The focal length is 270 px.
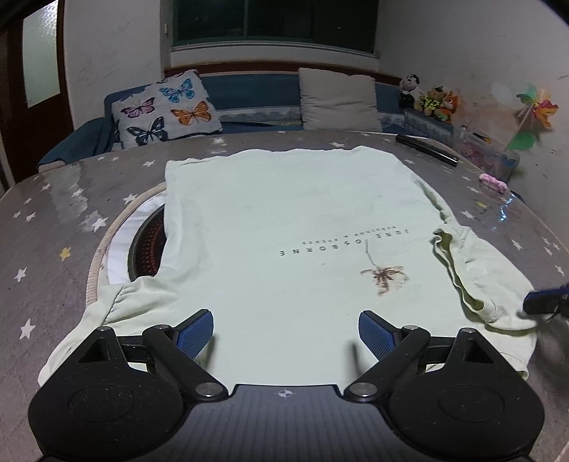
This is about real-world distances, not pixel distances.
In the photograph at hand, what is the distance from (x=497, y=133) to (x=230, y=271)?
1.884m

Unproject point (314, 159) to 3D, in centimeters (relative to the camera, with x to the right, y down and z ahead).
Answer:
(4.4, -14.5, 40.9)

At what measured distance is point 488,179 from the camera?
43.1 centimetres

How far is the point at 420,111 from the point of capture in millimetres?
1693

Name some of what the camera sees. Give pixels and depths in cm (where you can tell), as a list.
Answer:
- star-patterned table [53, 219]
- round inset [142, 242]: 25.3 cm

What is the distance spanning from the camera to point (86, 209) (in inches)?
11.38

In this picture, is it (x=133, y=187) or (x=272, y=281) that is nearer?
(x=272, y=281)

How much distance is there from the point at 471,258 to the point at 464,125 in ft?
6.068

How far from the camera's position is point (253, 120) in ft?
5.462

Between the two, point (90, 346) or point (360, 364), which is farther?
point (360, 364)

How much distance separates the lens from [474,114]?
1.311 m

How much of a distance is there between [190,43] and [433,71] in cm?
216.2

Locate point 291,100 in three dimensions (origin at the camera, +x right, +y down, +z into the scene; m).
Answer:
(0.033, -1.064, 1.674)

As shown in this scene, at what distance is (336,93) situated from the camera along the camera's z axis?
5.184ft

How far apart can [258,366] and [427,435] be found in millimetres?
136

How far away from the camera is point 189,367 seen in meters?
0.069

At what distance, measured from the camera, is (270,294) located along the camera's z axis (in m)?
0.208
